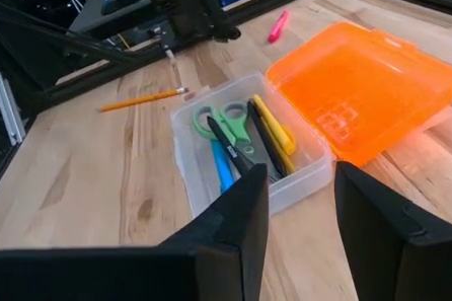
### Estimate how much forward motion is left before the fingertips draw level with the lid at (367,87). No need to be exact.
27 centimeters

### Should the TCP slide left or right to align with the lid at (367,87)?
right

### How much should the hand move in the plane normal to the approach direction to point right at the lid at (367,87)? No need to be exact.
right by 10 centimeters; down by 5 centimeters

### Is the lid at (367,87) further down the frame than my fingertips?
no

